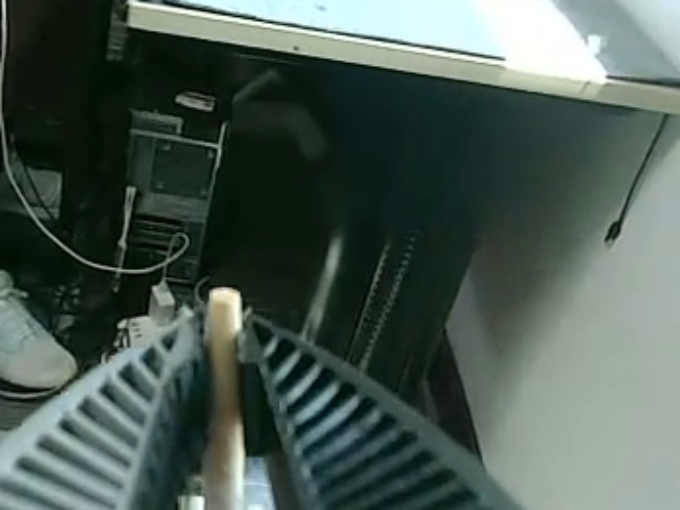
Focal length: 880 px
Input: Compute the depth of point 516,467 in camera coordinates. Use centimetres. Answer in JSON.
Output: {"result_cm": 103.3}
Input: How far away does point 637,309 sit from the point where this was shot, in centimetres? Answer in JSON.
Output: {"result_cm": 84.4}
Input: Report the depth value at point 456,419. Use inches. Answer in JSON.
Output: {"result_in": 45.4}
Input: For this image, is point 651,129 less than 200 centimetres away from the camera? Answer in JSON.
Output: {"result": true}
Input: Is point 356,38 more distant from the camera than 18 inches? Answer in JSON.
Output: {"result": true}
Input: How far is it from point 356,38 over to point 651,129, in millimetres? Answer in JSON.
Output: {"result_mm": 312}
